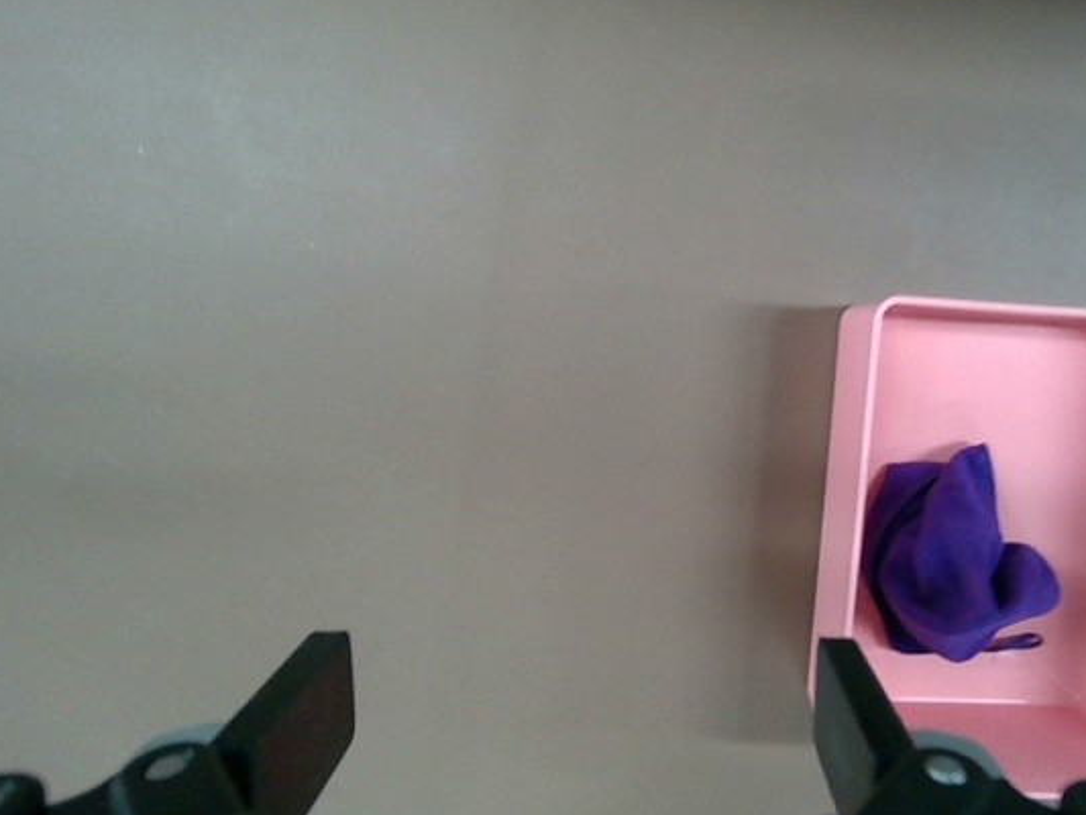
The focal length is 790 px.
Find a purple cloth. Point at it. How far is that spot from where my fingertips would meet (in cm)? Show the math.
Where the fingertips would meet: pixel (592, 655), depth ≈ 16.4 cm
Purple cloth: pixel (950, 559), depth ≈ 51.1 cm
Ahead = object depth - fingertip depth = 51.1 - 16.4 = 34.7 cm
Right of the fingertips ≈ 21.0 cm
Down from the fingertips ≈ 6.5 cm
Total distance = sqrt(ahead^2 + right^2 + down^2) = sqrt(34.7^2 + 21.0^2 + 6.5^2) = 41.1 cm
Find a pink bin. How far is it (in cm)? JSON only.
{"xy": [854, 490], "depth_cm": 49.6}
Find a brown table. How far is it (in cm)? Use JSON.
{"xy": [398, 284], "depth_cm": 55.1}
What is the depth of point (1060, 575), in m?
0.599
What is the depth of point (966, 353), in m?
0.575
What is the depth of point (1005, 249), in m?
0.569
